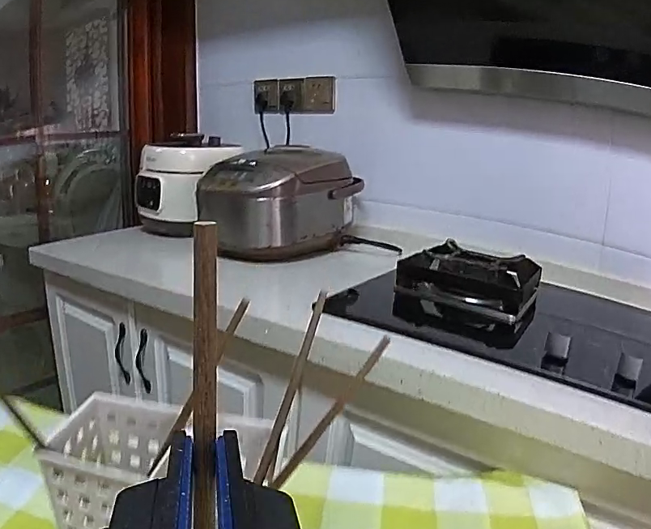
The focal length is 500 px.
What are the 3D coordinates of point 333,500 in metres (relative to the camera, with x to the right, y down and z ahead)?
(0.016, 0.229, 0.457)

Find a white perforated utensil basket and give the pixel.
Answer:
(95,463)

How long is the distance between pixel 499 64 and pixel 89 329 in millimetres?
1022

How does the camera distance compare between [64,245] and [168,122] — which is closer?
[64,245]

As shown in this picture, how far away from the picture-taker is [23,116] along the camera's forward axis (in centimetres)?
112.9

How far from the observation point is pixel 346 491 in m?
0.471

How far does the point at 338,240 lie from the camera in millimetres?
1094

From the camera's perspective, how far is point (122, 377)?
95.5 cm

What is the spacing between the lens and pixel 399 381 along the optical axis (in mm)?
571

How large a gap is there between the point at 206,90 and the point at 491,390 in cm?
126.8

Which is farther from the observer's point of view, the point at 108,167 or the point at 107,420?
the point at 108,167

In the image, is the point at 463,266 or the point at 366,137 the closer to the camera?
the point at 463,266

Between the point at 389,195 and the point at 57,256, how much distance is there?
0.785 meters

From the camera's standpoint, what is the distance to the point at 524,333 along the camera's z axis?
66.9cm

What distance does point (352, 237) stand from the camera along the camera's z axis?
114.1 centimetres

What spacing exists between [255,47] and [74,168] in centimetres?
63.1

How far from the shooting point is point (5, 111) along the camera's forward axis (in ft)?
3.535

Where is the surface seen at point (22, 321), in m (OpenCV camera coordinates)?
(-0.852, 0.148, 1.223)
